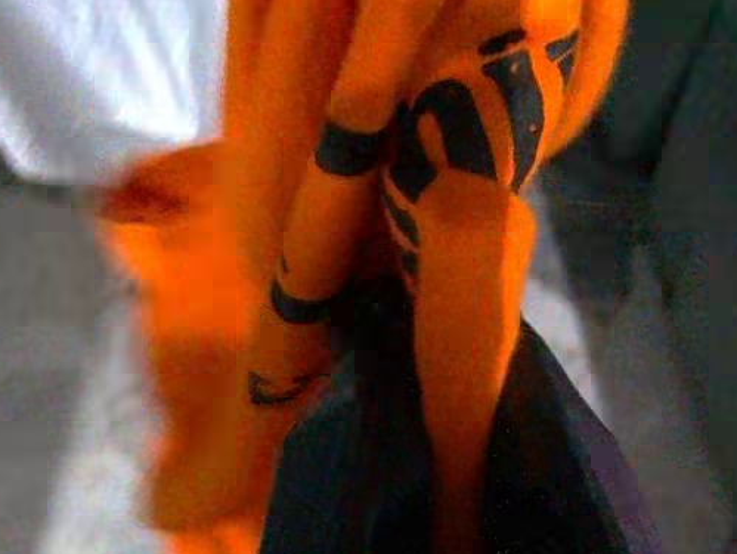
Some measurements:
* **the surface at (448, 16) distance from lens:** 66 millimetres
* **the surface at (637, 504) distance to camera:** 59 millimetres
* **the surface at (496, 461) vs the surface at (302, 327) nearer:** the surface at (496, 461)
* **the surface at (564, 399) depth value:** 61 millimetres
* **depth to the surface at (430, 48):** 67 millimetres
